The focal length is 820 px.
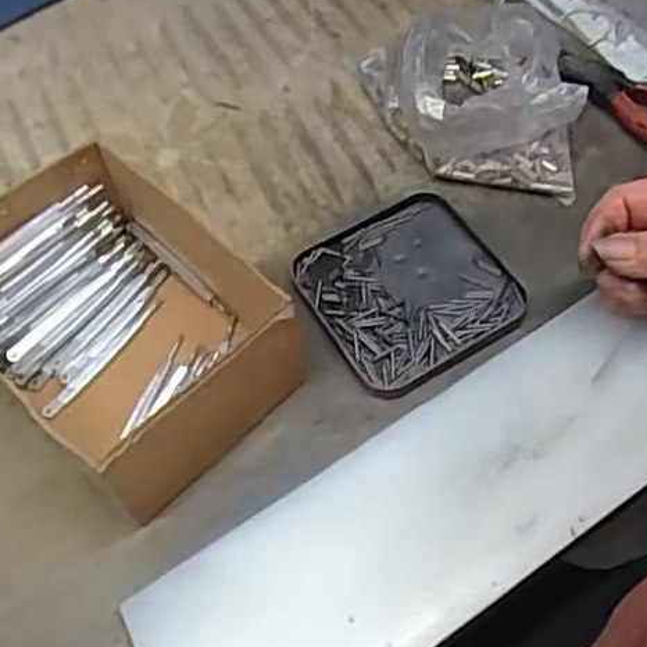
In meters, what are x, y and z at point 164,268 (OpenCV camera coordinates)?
(-0.086, -0.030, 0.459)

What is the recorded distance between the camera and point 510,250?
1.518 ft

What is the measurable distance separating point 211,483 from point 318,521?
0.057 m

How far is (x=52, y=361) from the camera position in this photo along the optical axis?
1.404ft

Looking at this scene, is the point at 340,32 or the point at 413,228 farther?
the point at 340,32

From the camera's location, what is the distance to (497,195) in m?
0.474

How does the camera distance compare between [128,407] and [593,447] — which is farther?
[128,407]

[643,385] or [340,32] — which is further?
[340,32]

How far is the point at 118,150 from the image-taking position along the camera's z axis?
1.689ft

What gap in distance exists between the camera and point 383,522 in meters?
0.371

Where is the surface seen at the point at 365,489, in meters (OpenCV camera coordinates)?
(0.020, 0.077, 0.378)

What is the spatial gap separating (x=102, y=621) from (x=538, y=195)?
0.318m

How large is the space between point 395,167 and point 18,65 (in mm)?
261

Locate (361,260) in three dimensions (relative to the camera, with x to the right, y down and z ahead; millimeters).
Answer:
(22, -35, 458)

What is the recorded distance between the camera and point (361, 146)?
1.622 ft

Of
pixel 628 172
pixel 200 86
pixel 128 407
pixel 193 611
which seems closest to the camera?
pixel 193 611

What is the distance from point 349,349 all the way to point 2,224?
0.180m

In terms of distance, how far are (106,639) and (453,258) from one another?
25.6cm

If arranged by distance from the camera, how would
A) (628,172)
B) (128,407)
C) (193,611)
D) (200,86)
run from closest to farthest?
(193,611) < (128,407) < (628,172) < (200,86)

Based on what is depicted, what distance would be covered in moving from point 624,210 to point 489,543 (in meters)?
0.166

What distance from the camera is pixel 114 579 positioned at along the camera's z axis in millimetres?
378

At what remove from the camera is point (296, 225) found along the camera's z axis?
48.0 centimetres

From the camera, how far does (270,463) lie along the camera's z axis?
1.309 feet
